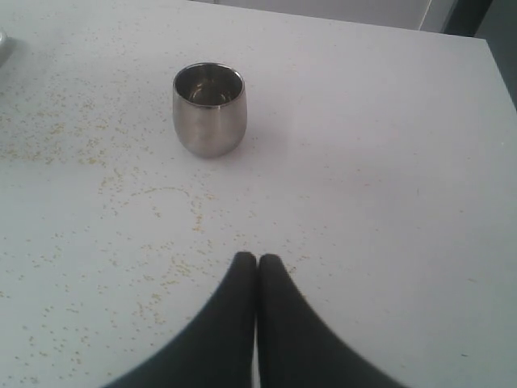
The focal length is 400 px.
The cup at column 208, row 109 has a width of seventy millimetres.
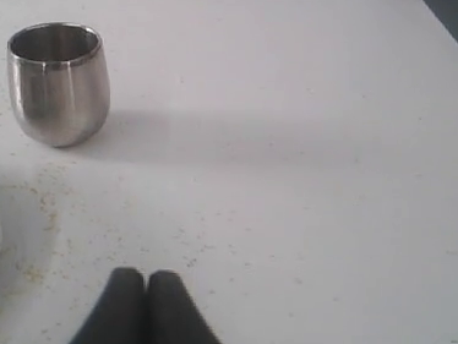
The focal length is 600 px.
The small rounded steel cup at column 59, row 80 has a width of seventy-one millimetres.
